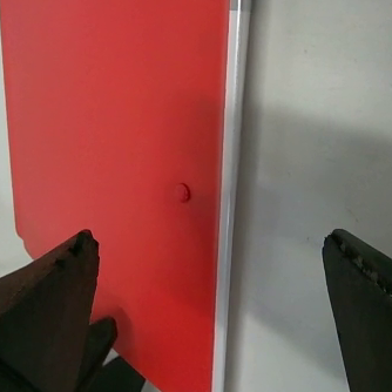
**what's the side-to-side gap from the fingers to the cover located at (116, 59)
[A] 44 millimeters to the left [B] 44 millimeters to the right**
A

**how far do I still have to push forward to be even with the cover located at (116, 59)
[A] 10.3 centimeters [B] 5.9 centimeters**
A

